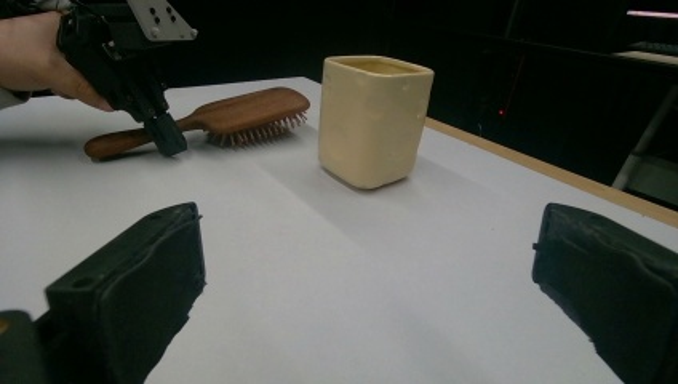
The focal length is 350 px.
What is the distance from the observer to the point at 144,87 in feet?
1.069

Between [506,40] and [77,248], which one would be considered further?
[506,40]

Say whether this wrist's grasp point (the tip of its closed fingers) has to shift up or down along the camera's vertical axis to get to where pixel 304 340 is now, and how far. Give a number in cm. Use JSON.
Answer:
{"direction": "down", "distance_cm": 7.5}

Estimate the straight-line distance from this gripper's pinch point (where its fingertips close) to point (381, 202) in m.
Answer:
0.213

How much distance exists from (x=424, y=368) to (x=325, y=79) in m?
0.245

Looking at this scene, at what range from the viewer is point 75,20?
277 mm

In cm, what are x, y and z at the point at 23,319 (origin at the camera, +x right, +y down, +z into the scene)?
(-4.5, 1.8, 5.0)

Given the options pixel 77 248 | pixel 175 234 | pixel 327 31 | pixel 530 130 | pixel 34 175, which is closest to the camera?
pixel 175 234

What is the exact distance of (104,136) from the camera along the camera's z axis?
0.339m

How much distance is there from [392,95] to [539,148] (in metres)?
1.661

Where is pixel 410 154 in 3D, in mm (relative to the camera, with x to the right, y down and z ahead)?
(70, -36, 338)

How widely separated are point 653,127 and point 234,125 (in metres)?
1.530

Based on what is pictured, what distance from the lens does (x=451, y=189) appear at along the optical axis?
0.355 m

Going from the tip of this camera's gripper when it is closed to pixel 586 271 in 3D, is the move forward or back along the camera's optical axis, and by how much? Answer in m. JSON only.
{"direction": "back", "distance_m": 0.037}

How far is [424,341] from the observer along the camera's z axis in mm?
195

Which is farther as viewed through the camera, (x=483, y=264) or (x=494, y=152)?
(x=494, y=152)

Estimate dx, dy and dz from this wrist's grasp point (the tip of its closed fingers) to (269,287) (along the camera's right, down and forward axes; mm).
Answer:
(-53, 54, 109)

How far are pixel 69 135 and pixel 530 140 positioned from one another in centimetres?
185.9

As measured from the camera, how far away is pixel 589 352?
196 millimetres

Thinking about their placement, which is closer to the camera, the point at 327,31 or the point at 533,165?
the point at 533,165

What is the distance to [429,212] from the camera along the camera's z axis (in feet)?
1.033

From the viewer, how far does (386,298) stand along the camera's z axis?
221 millimetres

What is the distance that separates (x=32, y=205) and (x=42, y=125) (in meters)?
0.183

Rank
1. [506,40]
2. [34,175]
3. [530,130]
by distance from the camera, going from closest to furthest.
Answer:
1. [34,175]
2. [506,40]
3. [530,130]

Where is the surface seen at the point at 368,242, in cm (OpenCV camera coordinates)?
(2.3, 3.9, 26.9)

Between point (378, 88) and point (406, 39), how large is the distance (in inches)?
56.47

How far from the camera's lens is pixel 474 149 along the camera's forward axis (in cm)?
45.9
